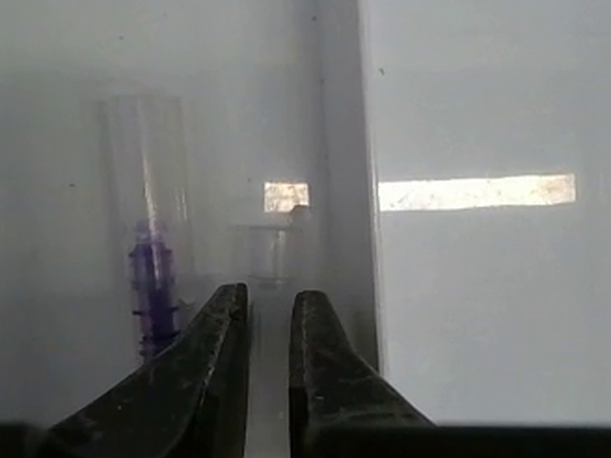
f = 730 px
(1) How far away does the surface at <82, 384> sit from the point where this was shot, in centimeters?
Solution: The surface at <82, 384> has a depth from the camera of 15.4 centimeters.
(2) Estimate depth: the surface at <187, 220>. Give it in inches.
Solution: The camera sees the surface at <187, 220> at a depth of 6.1 inches.
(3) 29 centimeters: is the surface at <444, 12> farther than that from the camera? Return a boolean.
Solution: False
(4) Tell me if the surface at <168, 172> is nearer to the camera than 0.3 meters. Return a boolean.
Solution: True
